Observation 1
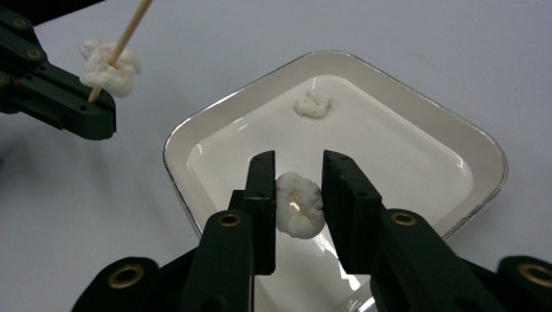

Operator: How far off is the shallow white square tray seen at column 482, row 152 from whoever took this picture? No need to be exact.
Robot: 146mm, roughly.
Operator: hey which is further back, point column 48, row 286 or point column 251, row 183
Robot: I'd go with point column 48, row 286.
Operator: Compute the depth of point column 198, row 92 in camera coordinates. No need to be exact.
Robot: Around 238mm.
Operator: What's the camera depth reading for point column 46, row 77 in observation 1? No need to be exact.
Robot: The depth is 136mm.
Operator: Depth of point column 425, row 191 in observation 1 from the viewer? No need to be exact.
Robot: Roughly 150mm from the viewpoint.
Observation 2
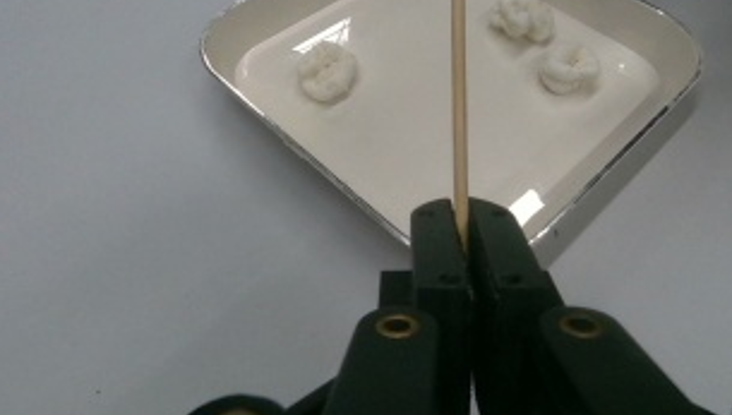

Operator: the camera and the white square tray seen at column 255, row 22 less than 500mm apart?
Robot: yep
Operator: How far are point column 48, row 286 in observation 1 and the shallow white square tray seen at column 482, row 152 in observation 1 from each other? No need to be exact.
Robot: Approximately 242mm.
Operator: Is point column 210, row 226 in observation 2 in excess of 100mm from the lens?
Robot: yep
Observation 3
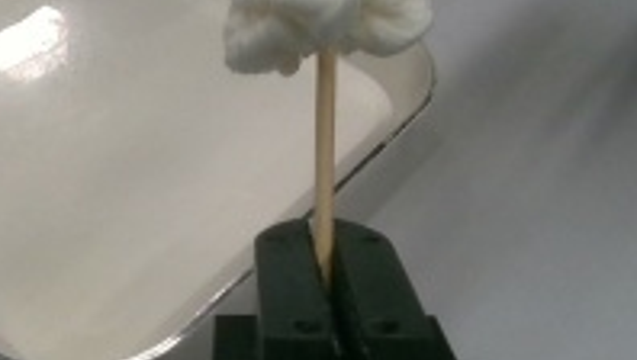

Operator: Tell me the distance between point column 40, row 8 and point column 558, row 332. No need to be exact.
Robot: 183mm
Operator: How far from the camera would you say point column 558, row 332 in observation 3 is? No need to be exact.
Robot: I'd say 172mm.
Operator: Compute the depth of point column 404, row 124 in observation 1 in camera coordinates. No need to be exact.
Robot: 180mm, roughly.
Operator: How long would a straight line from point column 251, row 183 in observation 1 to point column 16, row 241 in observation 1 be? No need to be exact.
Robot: approx 186mm
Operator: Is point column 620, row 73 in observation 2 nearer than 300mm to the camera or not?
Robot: yep
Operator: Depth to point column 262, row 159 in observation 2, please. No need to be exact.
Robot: Close to 189mm.
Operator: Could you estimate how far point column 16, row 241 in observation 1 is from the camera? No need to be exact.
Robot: I'd say 175mm.
